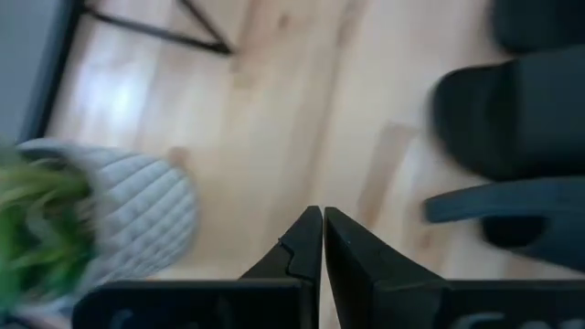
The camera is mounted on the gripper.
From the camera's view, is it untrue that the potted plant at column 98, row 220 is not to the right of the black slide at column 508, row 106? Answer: no
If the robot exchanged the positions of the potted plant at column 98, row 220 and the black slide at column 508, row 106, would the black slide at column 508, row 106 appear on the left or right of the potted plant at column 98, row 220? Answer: left
